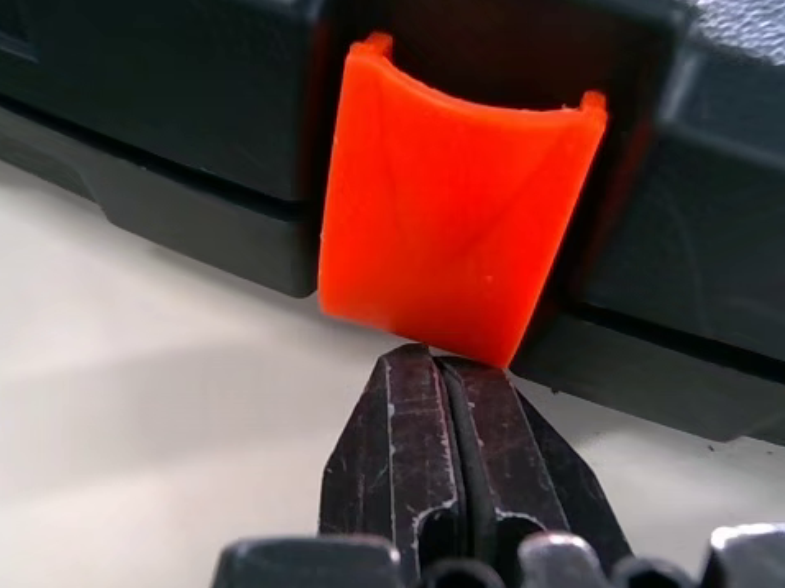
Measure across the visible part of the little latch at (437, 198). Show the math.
Physical size ≈ 2.7 cm
Endpoints: (328, 169), (566, 234)
Size in the image = sqrt((566 - 328)^2 + (234 - 169)^2) = 247 px
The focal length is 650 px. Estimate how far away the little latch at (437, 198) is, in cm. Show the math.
Distance from the camera = focal length * physical size / size in the image = 650 * 2.7 / 247 = 7.1 cm
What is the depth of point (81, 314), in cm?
11.2
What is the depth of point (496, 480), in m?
0.064
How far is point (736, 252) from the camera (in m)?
0.064
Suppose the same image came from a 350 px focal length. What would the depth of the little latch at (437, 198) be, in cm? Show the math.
Distance from the camera = focal length * physical size / size in the image = 350 * 2.7 / 247 = 3.8 cm
